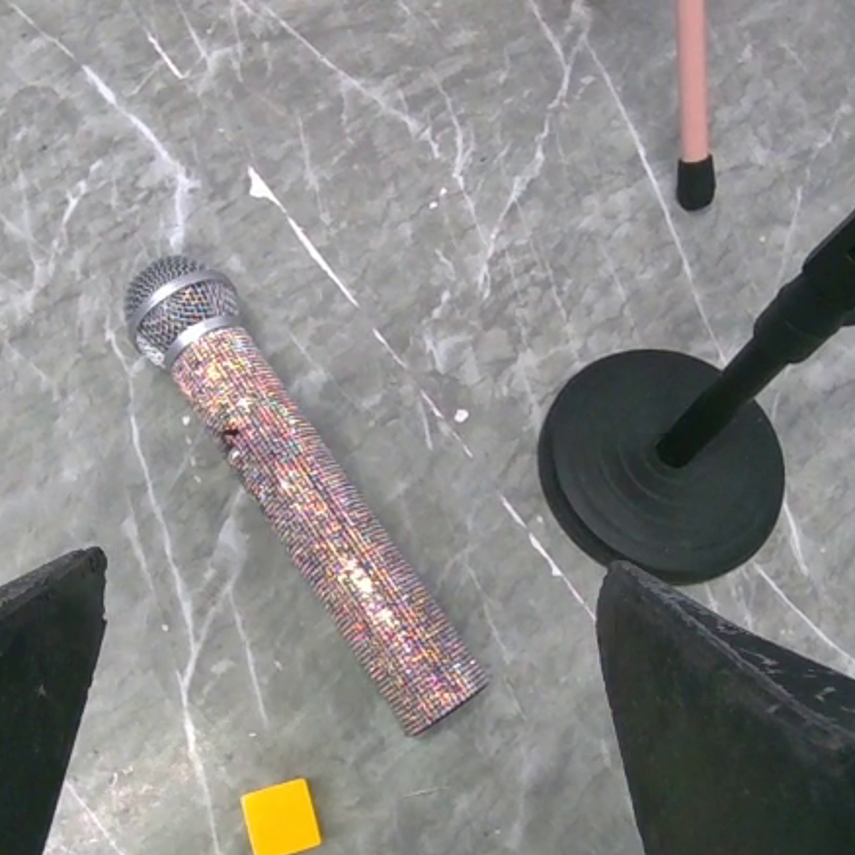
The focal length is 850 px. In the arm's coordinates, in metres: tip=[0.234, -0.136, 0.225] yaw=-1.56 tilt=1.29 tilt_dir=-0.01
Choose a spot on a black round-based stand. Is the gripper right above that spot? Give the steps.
Black round-based stand: pixel (670, 518)
Where the gripper would land: (326, 721)
Gap right in the image ≈ 0.148 m
Gap up in the image ≈ 0.086 m
Image right, in the arm's axes = (cos(yaw), sin(yaw)) = (cos(-1.56), sin(-1.56)) = (0.011, -1.000)
Image up, in the arm's axes = (-sin(yaw), cos(yaw)) = (1.000, 0.011)
Move = gap right · image right + gap up · image up = 0.148 · (0.011, -1.000) + 0.086 · (1.000, 0.011) = (0.088, -0.147) m
Goal = tip + move = (0.234, -0.136) + (0.088, -0.147) = (0.322, -0.283) m
Distance to move = √(0.088² + (-0.147)²) = 0.171 m
Lined up (within 0.02 m)? 0.171 ≥ 0.02, so no
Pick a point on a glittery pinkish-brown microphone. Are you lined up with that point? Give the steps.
Glittery pinkish-brown microphone: pixel (188, 330)
Where the gripper would land: (326, 721)
Gap right in the image ≈ -0.065 m
Gap up in the image ≈ 0.153 m
Image right, in the arm's axes = (cos(yaw), sin(yaw)) = (cos(-1.56), sin(-1.56)) = (0.011, -1.000)
Image up, in the arm's axes = (-sin(yaw), cos(yaw)) = (1.000, 0.011)
Move = gap right · image right + gap up · image up = -0.065 · (0.011, -1.000) + 0.153 · (1.000, 0.011) = (0.152, 0.067) m
Goal = tip + move = (0.234, -0.136) + (0.152, 0.067) = (0.386, -0.069) m
Distance to move = √(0.152² + 0.067²) = 0.166 m
Lined up (within 0.02 m)? 0.166 ≥ 0.02, so no
